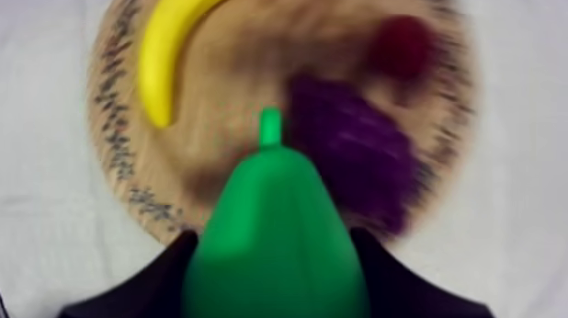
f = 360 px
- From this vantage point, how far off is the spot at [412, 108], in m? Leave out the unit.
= 0.253
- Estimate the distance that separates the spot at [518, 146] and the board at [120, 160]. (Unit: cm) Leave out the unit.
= 32.7
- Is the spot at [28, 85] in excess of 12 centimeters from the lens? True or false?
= True.
